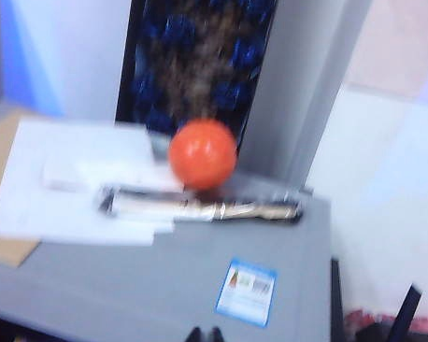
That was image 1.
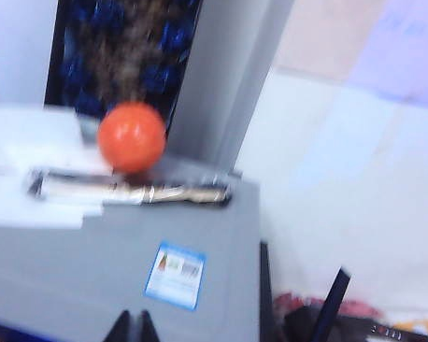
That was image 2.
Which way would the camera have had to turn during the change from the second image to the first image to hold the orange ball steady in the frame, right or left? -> right
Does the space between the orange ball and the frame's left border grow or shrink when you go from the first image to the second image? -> shrink
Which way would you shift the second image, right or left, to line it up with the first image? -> right
